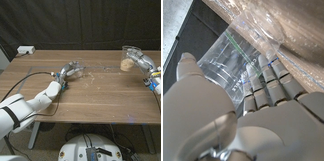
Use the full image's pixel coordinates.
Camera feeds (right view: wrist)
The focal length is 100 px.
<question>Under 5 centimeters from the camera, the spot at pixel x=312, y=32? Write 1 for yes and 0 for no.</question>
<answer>0</answer>
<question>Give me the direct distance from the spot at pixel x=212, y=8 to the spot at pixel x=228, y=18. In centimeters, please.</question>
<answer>22.1 centimeters</answer>
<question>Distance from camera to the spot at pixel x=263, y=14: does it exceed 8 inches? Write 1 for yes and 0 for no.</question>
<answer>0</answer>
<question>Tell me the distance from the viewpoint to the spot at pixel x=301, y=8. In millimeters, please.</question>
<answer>67 millimeters</answer>
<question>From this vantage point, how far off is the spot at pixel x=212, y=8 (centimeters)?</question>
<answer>52.6 centimeters</answer>
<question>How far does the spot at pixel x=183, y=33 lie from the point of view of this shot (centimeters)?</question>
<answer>82.5 centimeters</answer>
